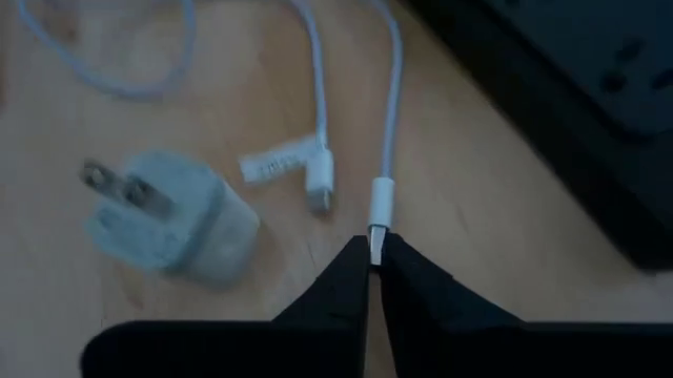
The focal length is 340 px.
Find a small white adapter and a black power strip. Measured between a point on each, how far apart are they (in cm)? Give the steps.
Small white adapter: at (174, 224), depth ≈ 9.0 cm
Black power strip: at (569, 58), depth ≈ 10.8 cm
Gap across the image ≈ 12.8 cm
Depth gap = 10.8 - 9.0 = 1.8 cm
Total distance = √(gap across the image² + depth gap²) = √(12.8² + 1.8²) = 12.9 cm
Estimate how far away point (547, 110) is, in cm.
11.4
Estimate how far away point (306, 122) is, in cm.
14.7
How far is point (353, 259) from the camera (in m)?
0.083
